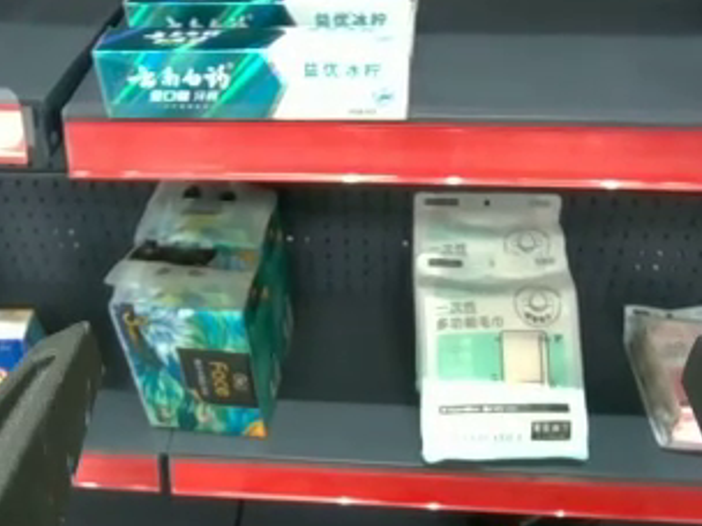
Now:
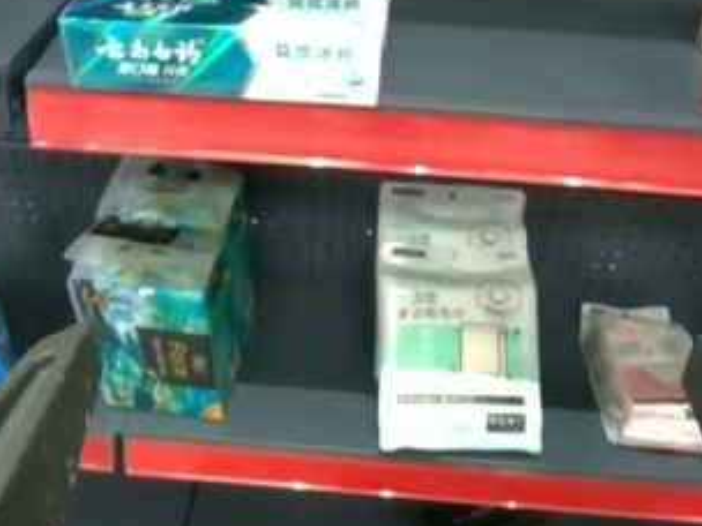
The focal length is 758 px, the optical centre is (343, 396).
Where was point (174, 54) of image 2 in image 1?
[204, 79]
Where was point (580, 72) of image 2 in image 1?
[612, 73]
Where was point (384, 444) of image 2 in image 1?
[428, 455]
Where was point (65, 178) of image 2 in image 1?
[105, 206]
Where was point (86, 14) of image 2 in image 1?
[118, 46]
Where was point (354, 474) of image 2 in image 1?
[399, 487]
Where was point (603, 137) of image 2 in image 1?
[639, 137]
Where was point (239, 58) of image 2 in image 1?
[267, 80]
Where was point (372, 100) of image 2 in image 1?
[402, 113]
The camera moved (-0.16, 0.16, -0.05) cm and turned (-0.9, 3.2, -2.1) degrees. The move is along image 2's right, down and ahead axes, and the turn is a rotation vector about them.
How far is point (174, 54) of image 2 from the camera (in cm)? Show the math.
Match in image 1: (204, 79)
Lens distortion: small
Without the rotation = (204, 79) rotated by (0.9, -3.2, 2.1) degrees = (171, 55)
Shift in x = 171 - 174 = -3 px, too small to triangulate
Depth ~ 48.4 cm
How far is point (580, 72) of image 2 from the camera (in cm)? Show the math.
Match in image 1: (612, 73)
Lens distortion: small
Without the rotation = (612, 73) rotated by (0.9, -3.2, 2.1) degrees = (578, 74)
Shift in x = 578 - 580 = -2 px, too small to triangulate
Depth ~ 55.4 cm
